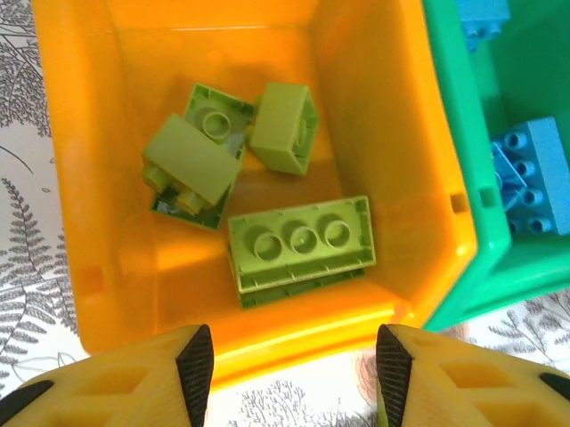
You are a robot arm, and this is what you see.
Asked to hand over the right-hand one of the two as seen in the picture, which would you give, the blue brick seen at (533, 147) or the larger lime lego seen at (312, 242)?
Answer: the blue brick
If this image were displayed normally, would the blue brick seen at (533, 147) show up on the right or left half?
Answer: right
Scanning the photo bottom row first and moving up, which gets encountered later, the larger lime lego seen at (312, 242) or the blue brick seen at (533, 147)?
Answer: the blue brick
